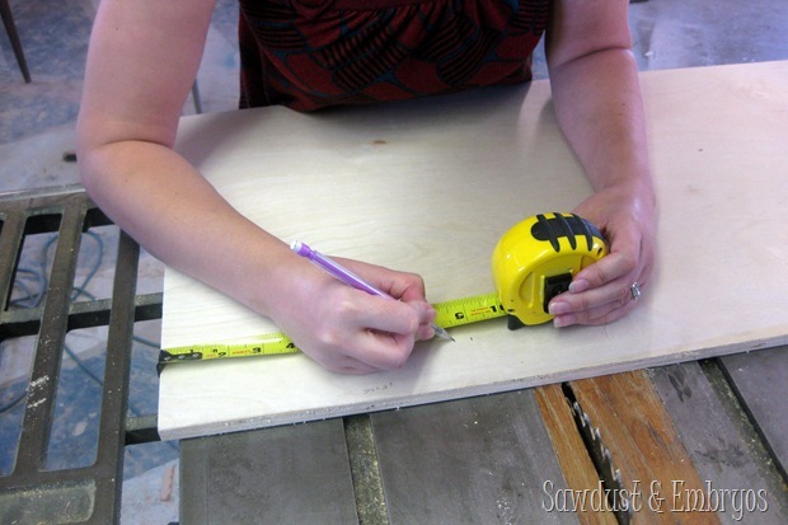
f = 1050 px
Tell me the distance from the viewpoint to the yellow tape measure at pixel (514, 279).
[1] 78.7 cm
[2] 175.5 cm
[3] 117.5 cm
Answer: 1
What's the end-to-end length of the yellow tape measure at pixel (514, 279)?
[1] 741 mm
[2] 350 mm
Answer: 2
